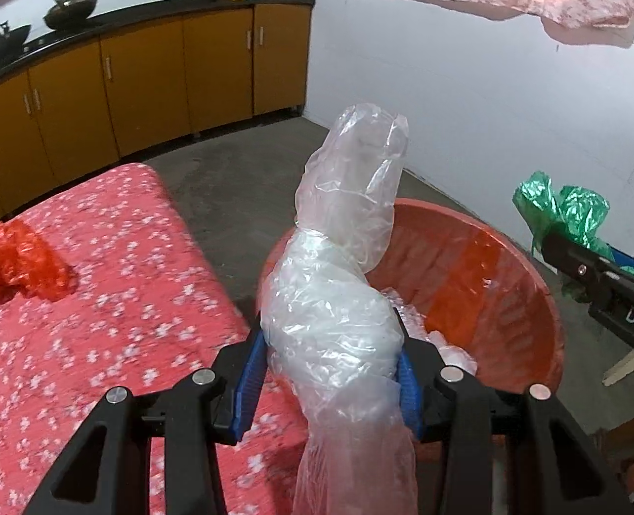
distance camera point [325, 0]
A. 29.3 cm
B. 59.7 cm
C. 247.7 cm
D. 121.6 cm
D. 121.6 cm
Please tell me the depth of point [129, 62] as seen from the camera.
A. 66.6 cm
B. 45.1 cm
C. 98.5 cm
C. 98.5 cm
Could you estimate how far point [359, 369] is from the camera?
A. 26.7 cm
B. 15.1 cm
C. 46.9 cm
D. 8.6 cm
D. 8.6 cm
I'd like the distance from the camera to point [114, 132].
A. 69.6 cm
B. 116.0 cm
B. 116.0 cm
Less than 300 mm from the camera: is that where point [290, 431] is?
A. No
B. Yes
B. Yes
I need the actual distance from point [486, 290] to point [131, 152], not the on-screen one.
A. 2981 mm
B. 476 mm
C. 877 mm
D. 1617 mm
D. 1617 mm
